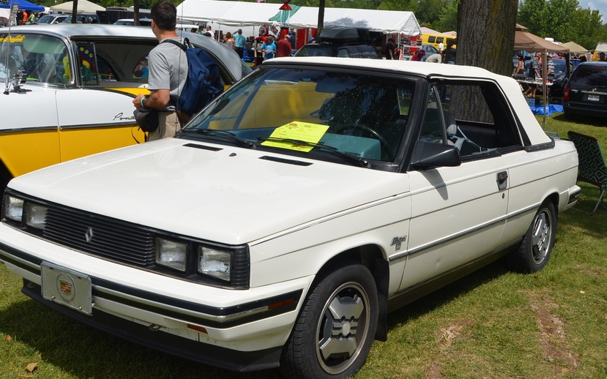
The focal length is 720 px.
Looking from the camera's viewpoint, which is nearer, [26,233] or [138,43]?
[26,233]

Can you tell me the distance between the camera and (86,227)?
3603 mm

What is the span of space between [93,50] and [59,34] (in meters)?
0.36

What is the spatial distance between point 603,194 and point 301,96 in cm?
634

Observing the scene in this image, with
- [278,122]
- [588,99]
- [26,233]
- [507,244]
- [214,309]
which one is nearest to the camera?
[214,309]

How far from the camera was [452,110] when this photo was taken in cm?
536

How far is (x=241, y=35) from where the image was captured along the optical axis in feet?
116

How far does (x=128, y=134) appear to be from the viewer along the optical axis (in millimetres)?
6785

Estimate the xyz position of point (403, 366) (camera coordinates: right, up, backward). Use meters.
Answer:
(0.60, -1.06, -4.33)

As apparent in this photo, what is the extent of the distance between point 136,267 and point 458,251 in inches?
90.8

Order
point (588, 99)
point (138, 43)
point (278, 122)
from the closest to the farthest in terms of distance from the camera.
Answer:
1. point (278, 122)
2. point (138, 43)
3. point (588, 99)

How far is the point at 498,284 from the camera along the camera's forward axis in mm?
6007

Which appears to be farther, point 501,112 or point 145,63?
point 145,63

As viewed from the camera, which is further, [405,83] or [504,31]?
[504,31]

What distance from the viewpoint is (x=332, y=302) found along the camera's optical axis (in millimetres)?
3783

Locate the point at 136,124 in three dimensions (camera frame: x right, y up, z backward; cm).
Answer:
(-158, 61, -683)

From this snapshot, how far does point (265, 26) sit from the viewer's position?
126ft

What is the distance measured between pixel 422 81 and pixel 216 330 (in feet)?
7.37

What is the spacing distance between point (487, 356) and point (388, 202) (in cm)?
136

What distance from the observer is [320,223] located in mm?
3560

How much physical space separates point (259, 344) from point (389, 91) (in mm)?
1951

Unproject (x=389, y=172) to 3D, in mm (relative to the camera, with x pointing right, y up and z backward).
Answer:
(494, 98, -4161)

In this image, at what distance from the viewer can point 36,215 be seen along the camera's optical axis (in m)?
3.92
